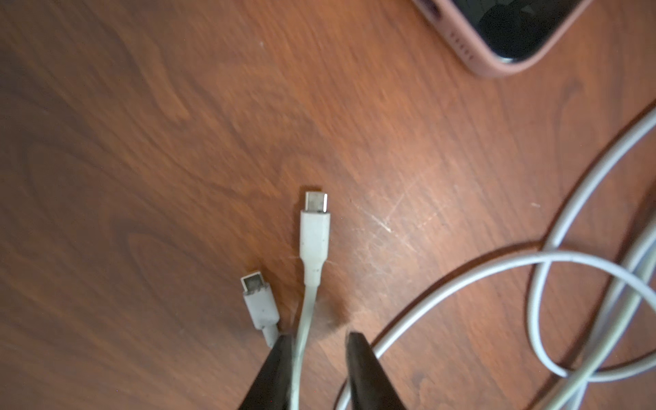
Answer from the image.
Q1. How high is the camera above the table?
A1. The camera is at 8.5 centimetres.

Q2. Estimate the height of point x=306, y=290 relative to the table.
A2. It's 0.0 centimetres up.

